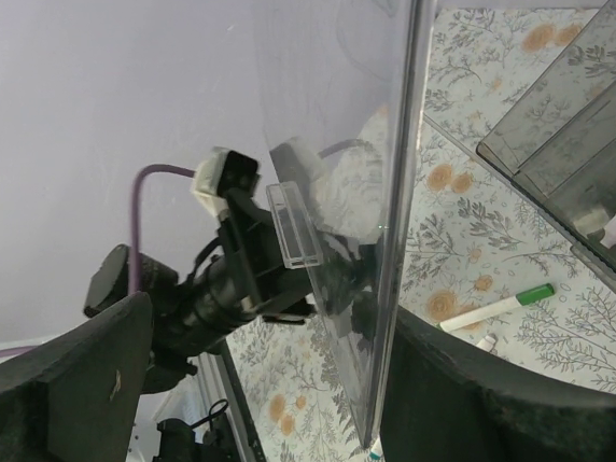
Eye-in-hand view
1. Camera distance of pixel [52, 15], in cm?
Estimated at 64.2 centimeters.
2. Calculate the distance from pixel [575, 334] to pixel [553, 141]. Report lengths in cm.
21.4 centimeters or so.
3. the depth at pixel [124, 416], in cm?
About 11.0 centimeters.
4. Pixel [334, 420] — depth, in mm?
Close to 594 millimeters.
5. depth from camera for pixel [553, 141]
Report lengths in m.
Depth: 0.529 meters.
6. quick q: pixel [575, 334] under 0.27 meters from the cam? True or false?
False.
